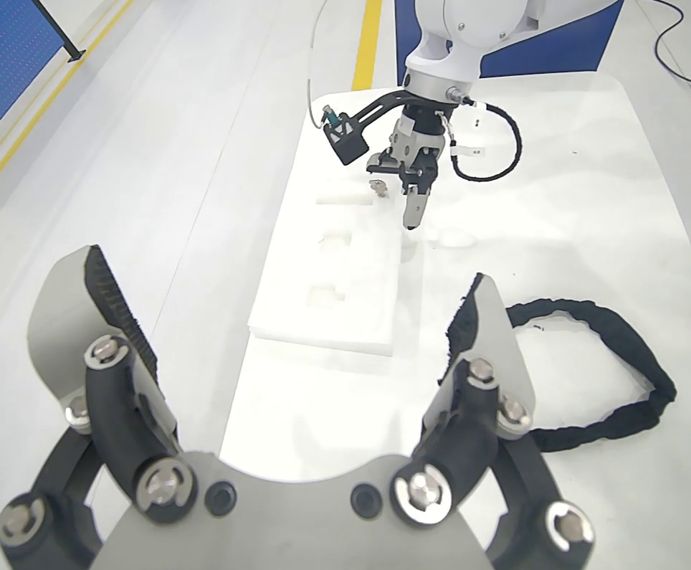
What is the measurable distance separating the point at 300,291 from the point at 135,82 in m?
2.553

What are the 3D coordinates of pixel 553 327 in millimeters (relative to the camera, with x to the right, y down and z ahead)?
(258, 52, 464)

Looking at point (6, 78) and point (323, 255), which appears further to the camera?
point (6, 78)

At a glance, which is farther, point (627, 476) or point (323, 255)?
point (323, 255)

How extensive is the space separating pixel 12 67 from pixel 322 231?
10.536 ft

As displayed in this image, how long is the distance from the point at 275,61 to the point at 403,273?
6.467ft

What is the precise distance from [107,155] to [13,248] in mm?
716

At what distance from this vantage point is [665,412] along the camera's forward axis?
15.98 inches

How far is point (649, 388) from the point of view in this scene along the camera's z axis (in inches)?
16.49

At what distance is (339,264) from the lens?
0.510 meters

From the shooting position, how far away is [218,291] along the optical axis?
127.3 cm

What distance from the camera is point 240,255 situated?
1.333 meters

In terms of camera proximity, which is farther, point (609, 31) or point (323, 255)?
point (609, 31)

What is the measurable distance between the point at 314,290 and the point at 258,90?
5.785 ft

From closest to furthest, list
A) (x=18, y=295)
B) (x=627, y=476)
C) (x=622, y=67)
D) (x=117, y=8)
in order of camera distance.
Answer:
(x=627, y=476), (x=18, y=295), (x=622, y=67), (x=117, y=8)

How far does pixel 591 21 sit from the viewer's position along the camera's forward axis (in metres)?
0.618

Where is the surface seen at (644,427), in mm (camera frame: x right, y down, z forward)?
(309, 147, 386)

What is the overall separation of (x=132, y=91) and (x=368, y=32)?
1.601 m

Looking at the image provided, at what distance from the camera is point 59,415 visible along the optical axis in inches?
42.18

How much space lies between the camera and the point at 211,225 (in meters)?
1.422

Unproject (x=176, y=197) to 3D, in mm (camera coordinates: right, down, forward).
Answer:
(-805, -417, 1524)

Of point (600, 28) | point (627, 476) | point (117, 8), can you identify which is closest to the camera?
point (627, 476)

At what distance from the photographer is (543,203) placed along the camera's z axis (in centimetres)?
54.6
